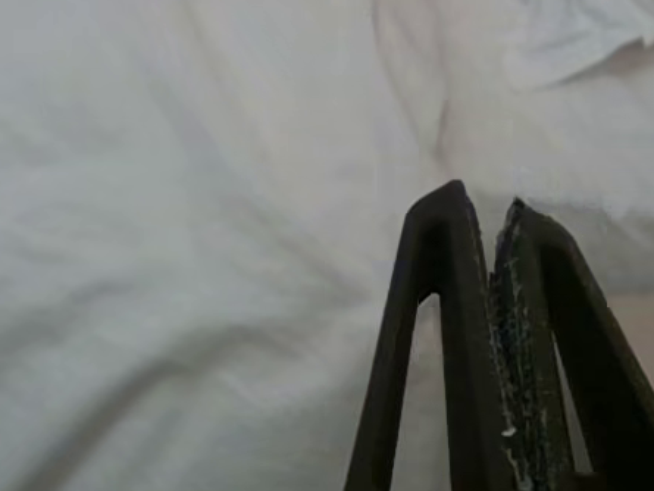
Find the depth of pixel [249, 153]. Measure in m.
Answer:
0.502 meters
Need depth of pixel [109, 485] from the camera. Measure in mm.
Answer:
497 millimeters
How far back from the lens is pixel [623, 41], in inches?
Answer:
23.9 inches
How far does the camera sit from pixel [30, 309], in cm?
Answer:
49.2 centimeters
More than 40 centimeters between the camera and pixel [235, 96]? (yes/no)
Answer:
yes
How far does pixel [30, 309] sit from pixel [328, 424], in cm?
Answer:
15.9 centimeters
